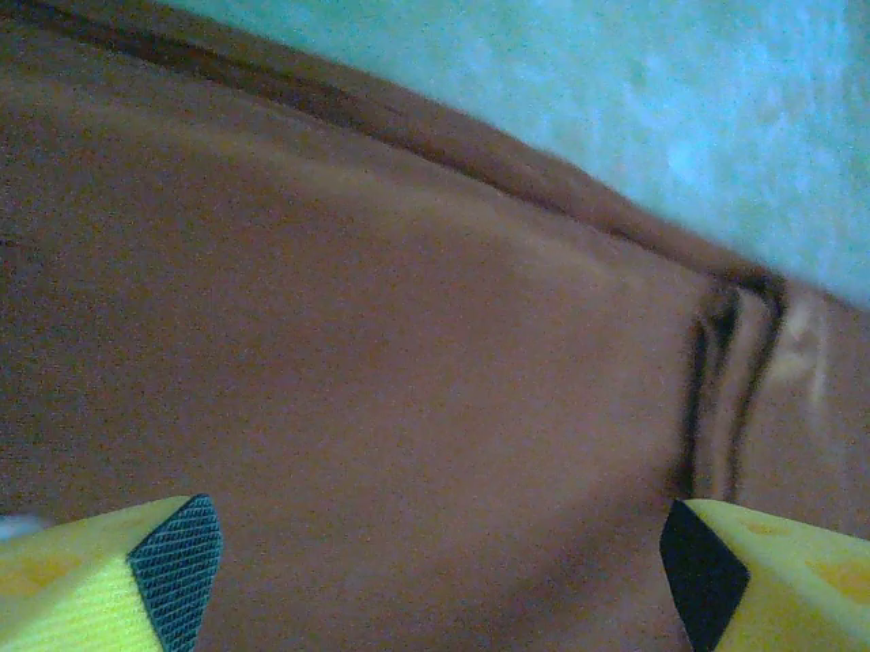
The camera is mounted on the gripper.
Q1. Does the brown cloth at 301,295 appear on the right-hand side relative to the gripper?
A1. no

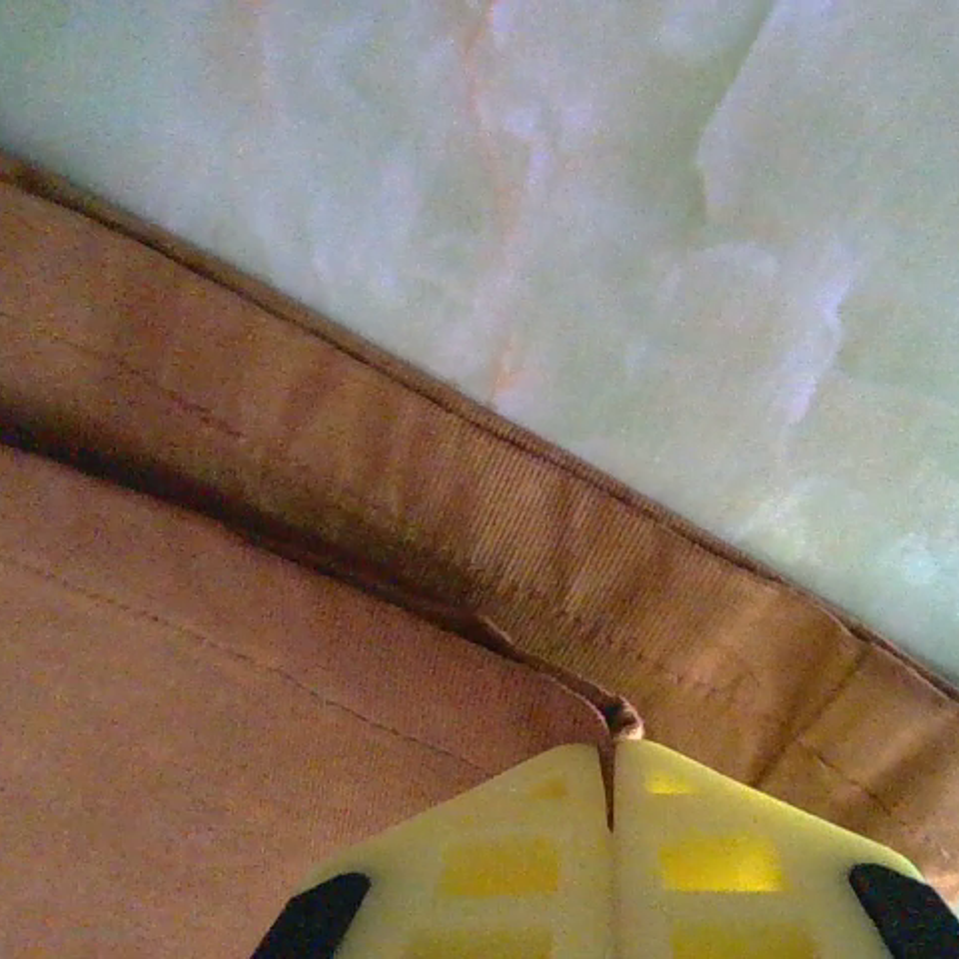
Q2. Does the brown cloth at 112,350 appear on the right-hand side relative to the gripper?
A2. no

